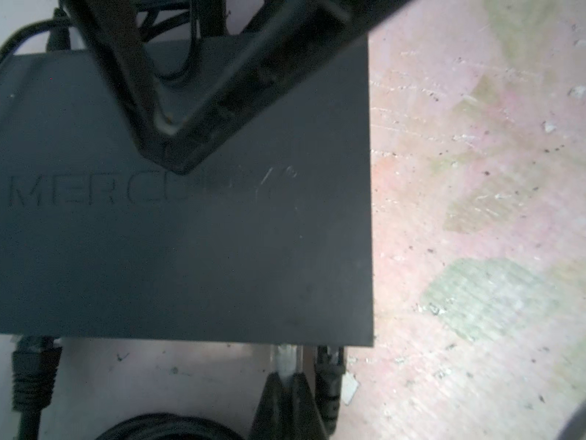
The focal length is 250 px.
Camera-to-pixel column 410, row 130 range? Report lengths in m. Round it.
0.11m

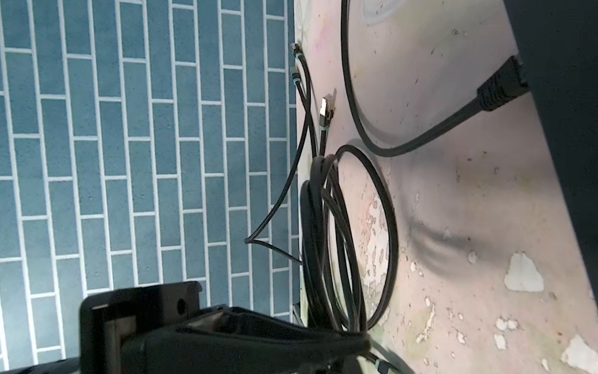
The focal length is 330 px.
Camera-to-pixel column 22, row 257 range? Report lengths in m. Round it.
0.58m

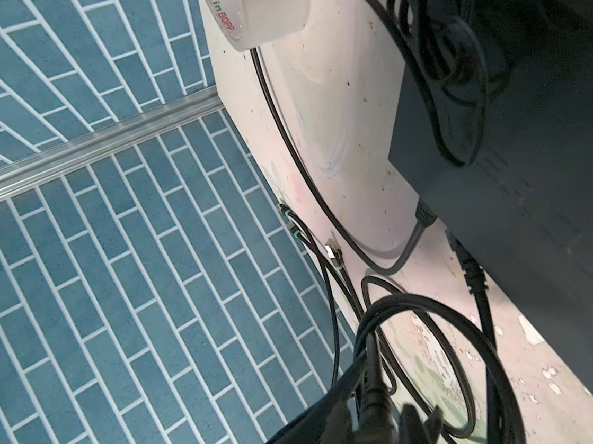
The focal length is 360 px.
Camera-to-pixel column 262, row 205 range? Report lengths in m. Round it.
0.73m

